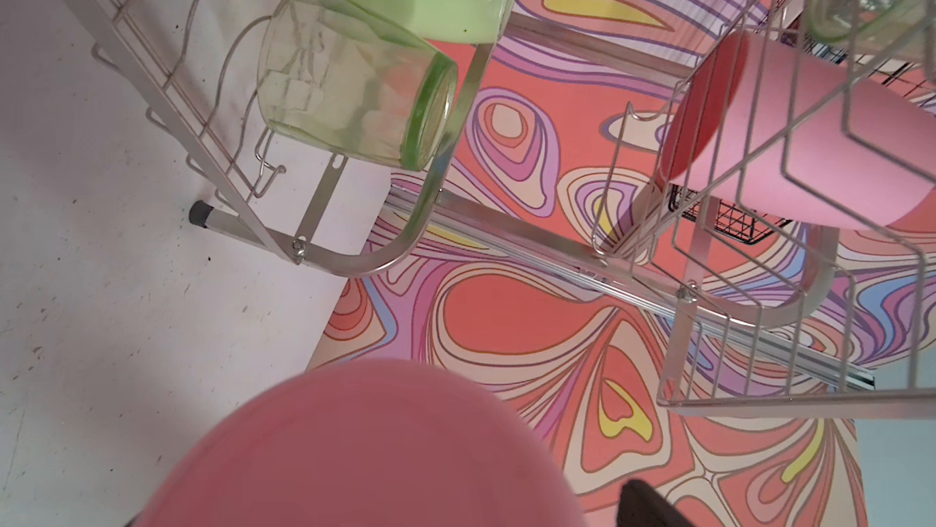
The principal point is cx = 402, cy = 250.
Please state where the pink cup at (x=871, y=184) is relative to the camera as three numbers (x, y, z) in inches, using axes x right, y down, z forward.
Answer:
8.5, -1.1, 8.4
